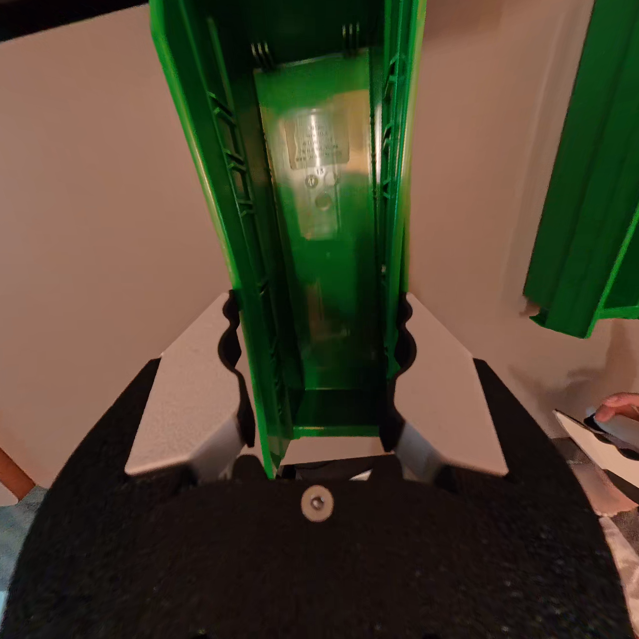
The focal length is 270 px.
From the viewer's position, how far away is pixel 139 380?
80 millimetres

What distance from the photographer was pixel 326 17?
0.14 m

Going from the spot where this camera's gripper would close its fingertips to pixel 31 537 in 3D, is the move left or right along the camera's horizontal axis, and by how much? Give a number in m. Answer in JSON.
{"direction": "left", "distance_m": 0.053}

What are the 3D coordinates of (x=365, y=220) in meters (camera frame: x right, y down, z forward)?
(0.032, -0.067, 0.182)

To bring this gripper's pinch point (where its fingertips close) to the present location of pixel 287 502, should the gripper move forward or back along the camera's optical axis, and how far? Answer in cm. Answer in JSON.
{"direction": "back", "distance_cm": 10.3}

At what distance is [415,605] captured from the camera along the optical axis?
0.128 ft

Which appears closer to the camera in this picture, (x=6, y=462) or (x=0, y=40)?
(x=0, y=40)

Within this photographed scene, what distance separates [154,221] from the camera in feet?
0.98

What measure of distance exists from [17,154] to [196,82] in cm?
30.6

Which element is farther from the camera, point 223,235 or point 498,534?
point 223,235

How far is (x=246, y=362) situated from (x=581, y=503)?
36.3 centimetres

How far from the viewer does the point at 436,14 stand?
0.730 ft

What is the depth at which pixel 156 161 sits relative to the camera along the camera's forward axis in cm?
27.3

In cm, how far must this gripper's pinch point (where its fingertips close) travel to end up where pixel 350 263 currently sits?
5.4

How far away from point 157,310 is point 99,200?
13.3cm

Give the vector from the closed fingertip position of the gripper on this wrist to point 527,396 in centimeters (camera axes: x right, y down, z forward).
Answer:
(30.6, 12.7, 24.2)

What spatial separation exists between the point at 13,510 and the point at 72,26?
2.92m

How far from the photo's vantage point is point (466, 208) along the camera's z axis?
28.7 centimetres

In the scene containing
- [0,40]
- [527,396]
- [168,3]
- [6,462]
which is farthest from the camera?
[6,462]

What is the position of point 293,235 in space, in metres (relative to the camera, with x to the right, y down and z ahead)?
(-0.019, -0.060, 0.192)

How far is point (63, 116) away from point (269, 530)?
0.39 metres

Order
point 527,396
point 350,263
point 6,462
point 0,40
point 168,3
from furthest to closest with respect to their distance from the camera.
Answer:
1. point 6,462
2. point 527,396
3. point 0,40
4. point 350,263
5. point 168,3

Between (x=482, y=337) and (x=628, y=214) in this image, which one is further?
(x=482, y=337)

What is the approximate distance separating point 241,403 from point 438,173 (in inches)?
11.80

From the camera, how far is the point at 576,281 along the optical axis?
0.25m

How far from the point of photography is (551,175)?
0.889ft

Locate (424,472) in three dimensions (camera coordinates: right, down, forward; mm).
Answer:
(26, 38, 66)
